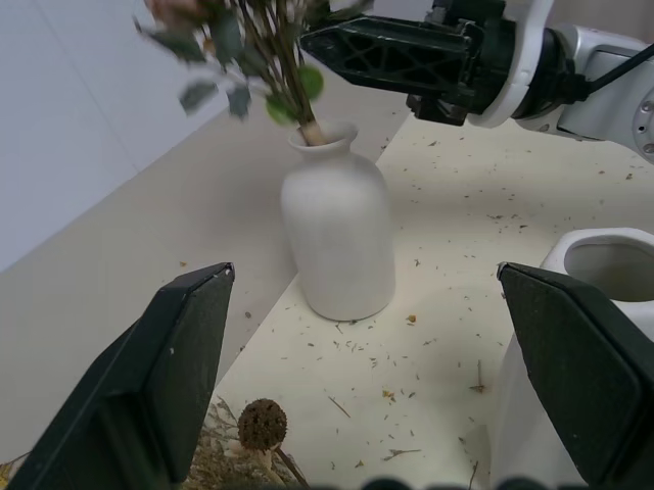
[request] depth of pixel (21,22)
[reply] 19.2 in.
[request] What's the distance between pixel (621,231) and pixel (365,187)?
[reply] 6.1 in.
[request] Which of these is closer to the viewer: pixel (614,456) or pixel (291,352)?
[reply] Pixel (614,456).
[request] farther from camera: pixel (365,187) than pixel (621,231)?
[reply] Yes.
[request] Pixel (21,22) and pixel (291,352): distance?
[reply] 20.7 in.
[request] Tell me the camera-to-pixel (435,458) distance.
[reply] 9.1 in.
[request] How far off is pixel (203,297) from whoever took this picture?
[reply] 3.2 in.
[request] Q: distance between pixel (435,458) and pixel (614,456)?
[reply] 7.5 in.
